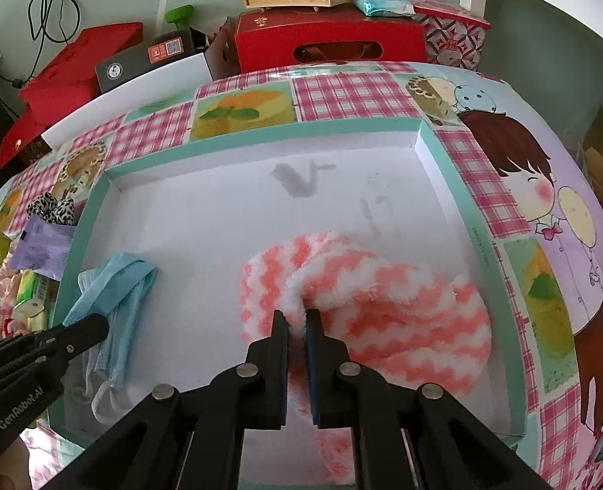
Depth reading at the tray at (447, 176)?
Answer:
~6.4 inches.
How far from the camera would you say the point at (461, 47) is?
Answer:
~14.5 inches.
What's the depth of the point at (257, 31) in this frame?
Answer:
~12.4 inches.
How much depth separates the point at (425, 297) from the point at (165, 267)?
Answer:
~2.1 inches.
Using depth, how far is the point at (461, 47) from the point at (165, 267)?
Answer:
~25.1 inches.
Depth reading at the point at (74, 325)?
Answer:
~4.5 inches.
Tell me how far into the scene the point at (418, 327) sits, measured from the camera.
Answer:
~4.7 inches.
